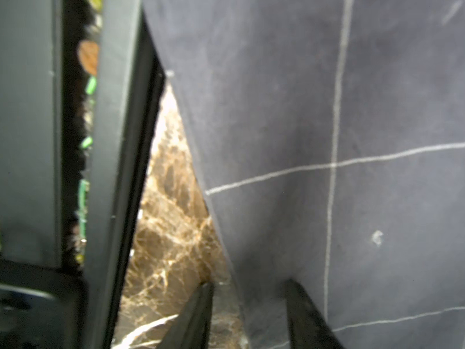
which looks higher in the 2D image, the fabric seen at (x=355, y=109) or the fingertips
the fabric seen at (x=355, y=109)
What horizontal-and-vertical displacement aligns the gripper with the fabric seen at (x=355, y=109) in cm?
right 3.3 / up 7.9
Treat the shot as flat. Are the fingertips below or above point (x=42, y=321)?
above
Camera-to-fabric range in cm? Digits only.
6.1
